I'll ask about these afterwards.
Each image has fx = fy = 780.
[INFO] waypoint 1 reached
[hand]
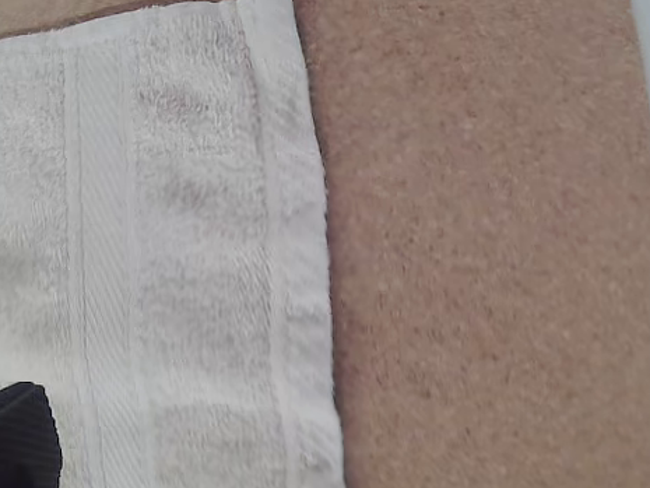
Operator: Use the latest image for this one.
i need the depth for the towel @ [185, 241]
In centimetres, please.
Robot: 24.3
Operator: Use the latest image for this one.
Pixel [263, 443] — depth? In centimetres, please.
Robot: 23.4
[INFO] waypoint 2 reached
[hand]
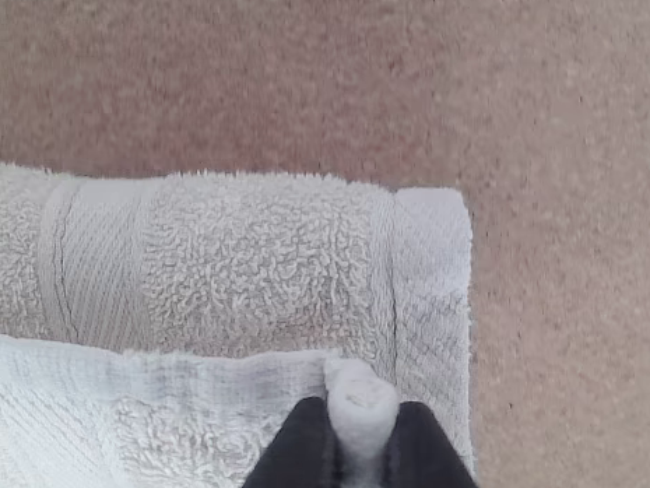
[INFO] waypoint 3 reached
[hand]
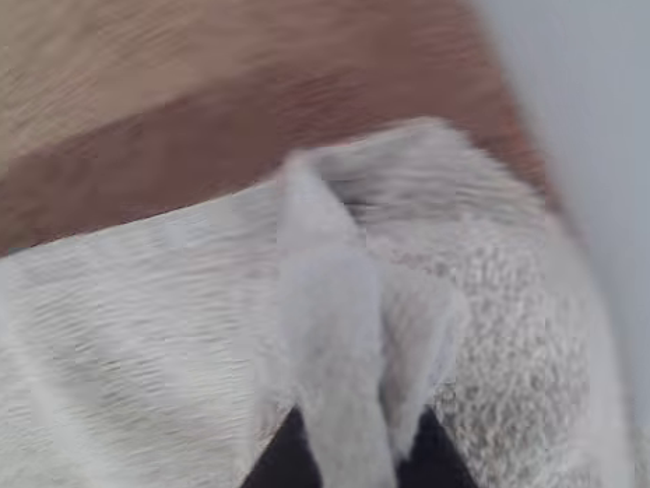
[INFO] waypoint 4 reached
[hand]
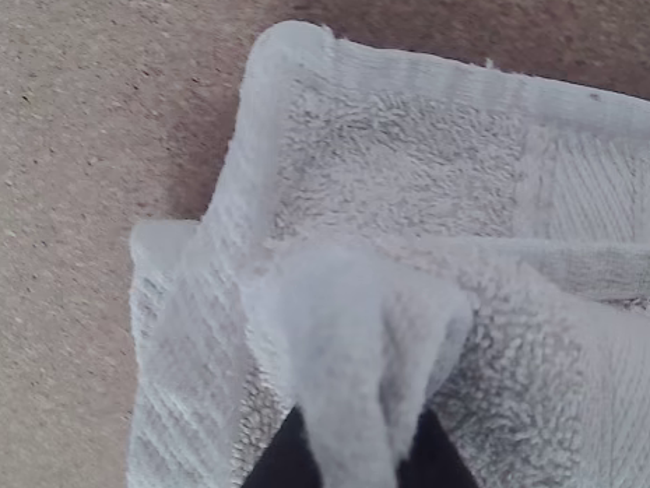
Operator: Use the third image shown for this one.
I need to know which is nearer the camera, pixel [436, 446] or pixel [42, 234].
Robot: pixel [436, 446]
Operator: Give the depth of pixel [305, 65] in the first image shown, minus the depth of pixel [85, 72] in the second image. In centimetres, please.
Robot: 5.8
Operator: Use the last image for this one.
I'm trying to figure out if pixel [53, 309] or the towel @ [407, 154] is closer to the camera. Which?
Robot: towel @ [407, 154]
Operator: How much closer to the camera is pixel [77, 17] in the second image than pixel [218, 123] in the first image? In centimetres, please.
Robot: 6.2
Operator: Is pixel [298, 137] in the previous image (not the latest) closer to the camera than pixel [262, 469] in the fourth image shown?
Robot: No
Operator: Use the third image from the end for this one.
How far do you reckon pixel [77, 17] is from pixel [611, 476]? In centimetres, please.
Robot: 18.9
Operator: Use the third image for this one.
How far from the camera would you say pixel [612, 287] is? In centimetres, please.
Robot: 15.3
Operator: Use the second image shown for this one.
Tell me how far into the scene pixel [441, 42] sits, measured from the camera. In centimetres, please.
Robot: 18.3
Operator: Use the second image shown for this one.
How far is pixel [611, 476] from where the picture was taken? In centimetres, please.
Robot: 19.2
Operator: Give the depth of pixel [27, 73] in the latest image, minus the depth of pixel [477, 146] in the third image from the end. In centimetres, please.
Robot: -3.0
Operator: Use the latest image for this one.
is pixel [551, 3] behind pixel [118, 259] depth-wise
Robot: No
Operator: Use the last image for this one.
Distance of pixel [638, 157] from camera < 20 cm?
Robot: Yes
